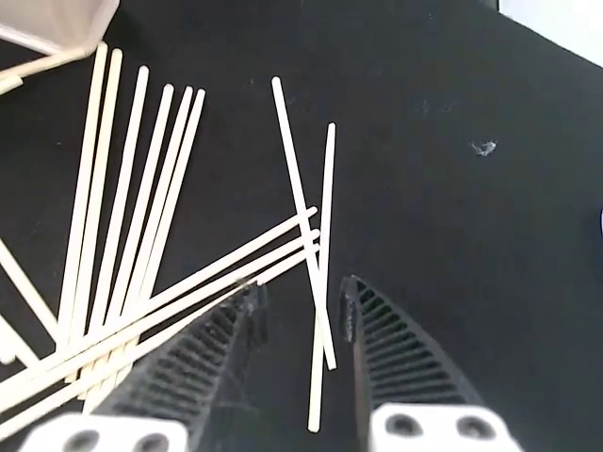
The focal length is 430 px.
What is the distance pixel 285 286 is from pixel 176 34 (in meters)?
0.17

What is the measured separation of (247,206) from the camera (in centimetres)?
25.4

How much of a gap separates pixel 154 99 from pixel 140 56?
2.9cm

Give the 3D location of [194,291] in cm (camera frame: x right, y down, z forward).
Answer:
(-5.6, 3.9, 23.4)

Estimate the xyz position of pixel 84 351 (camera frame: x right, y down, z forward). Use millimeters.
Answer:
(-103, 63, 208)

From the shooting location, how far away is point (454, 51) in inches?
13.69

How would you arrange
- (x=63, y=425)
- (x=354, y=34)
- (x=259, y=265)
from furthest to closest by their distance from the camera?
(x=354, y=34) → (x=259, y=265) → (x=63, y=425)

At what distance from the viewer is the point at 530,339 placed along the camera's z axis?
28.8 cm

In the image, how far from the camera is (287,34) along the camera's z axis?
302mm

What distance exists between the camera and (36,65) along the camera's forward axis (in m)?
0.24

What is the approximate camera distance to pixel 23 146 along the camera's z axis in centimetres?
22.8

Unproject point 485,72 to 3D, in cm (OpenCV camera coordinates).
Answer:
(15.5, -12.1, 35.2)

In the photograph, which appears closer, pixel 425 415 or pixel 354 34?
pixel 425 415

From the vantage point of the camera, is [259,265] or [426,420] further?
[259,265]

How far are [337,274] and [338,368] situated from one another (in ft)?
0.18

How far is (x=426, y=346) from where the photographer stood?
100 mm

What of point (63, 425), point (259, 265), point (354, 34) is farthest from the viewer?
point (354, 34)

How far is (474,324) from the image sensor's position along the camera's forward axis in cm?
27.8

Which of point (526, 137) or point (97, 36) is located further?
point (526, 137)

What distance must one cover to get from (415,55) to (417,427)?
0.31m

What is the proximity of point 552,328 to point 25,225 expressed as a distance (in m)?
0.33

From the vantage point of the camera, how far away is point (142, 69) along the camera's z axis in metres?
0.26

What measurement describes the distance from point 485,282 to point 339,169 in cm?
12.5
